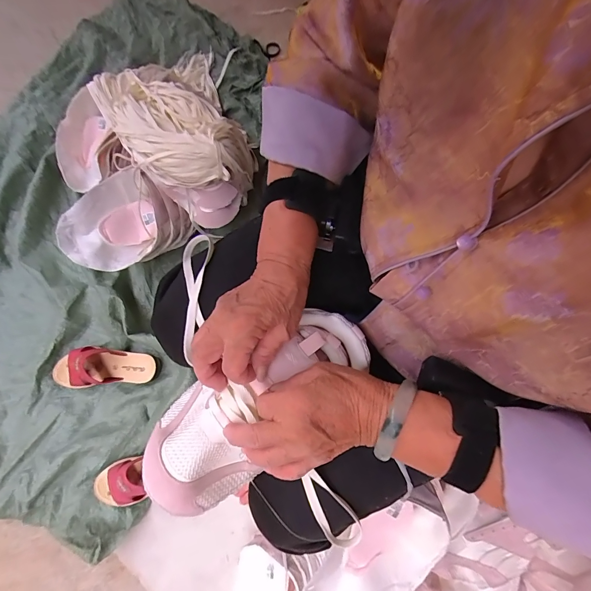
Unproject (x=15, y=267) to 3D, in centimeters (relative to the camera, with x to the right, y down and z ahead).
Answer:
(-68.6, -6.9, 83.7)

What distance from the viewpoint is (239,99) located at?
92.7 centimetres

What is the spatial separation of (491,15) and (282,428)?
0.948 feet

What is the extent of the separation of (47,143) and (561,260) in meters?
1.147

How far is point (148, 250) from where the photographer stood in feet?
2.386

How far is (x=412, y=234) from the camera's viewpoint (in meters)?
0.252

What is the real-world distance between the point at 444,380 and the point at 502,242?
0.136 meters

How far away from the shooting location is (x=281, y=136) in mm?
285

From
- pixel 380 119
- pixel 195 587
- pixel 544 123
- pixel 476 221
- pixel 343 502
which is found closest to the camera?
pixel 544 123

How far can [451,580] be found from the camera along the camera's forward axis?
541 mm

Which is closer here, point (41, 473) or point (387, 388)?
point (387, 388)

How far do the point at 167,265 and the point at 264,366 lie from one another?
623mm

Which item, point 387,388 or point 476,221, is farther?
point 387,388

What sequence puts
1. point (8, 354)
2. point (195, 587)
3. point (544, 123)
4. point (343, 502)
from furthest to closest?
point (8, 354) → point (195, 587) → point (343, 502) → point (544, 123)

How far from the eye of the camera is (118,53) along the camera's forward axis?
1.003 m

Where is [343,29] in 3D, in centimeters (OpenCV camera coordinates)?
(3.5, -19.2, 24.6)

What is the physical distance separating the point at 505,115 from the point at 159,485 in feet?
1.227

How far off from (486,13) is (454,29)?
1.6 cm

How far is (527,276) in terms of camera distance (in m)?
0.194

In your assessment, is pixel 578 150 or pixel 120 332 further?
pixel 120 332

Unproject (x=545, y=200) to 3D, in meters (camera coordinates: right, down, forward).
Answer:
(0.142, -0.054, 0.194)

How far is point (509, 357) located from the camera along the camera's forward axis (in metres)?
0.248

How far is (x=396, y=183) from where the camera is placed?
0.275 meters
